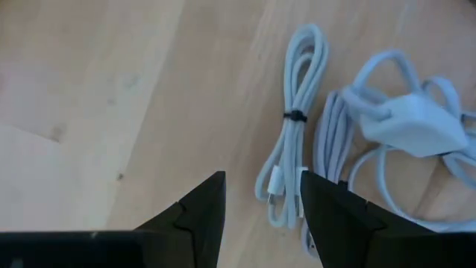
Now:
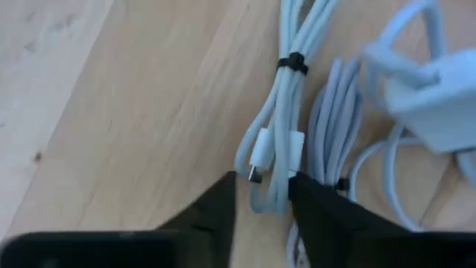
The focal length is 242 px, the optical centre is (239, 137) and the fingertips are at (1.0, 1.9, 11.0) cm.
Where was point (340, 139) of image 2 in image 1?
[336, 154]
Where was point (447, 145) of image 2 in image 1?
[422, 154]
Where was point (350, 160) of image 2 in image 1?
[348, 164]
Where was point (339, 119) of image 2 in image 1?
[333, 140]
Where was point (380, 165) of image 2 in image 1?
[373, 168]
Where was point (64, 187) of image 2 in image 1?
[138, 197]
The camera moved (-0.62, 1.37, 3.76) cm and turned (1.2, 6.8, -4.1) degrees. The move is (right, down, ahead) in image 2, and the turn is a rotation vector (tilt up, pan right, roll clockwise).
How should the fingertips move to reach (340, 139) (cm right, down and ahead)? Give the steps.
Match in image 1: (336, 154)
Lens distortion: small
Corrected for the turn = (336, 154) rotated by (-1.2, -6.8, 4.1) degrees = (303, 164)
Parallax in x = 303 - 340 = -37 px
Pixels from centre = 303 - 239 = 64 px
Depth = (focal length · move right - pixels from centre · move ahead) / parallax = (242 · (-0.62) - 64 · 3.76) / (-37) = (-150.04 - 240.64) / (-37) = -390.68 / (-37) = 10.6 cm
Right of the camera = (x - centre x) · depth / focal length = (340 - 239) · 10.6 / 242 = 4.4 cm
Down from the camera = (y - centre y) · depth / focal length = (139 - 137) · 10.6 / 242 = 0.1 cm
From the fingertips = (right, down, depth) - fingertips = (4.4, 0.1, 10.6) - (1.0, 1.9, 11.0) = (3.4, -1.8, -0.4) cm
Would closing now pinch that exact spot? no
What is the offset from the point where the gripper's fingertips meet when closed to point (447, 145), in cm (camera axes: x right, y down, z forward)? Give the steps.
Match in image 1: (422, 154)
Lens distortion: small
Corrected for the turn = (422, 154) rotated by (-1.2, -6.8, 4.1) degrees = (379, 169)
Parallax in x = 379 - 447 = -68 px
Pixels from centre = 379 - 239 = 140 px
Depth = (focal length · move right - pixels from centre · move ahead) / parallax = (242 · (-0.62) - 140 · 3.76) / (-68) = (-150.04 - 526.4) / (-68) = -676.44 / (-68) = 9.9 cm
Right of the camera = (x - centre x) · depth / focal length = (447 - 239) · 9.9 / 242 = 8.5 cm
Down from the camera = (y - centre y) · depth / focal length = (145 - 137) · 9.9 / 242 = 0.3 cm
From the fingertips = (right, down, depth) - fingertips = (8.5, 0.3, 9.9) - (1.0, 1.9, 11.0) = (7.5, -1.6, -1.1) cm
Would closing now pinch that exact spot? no
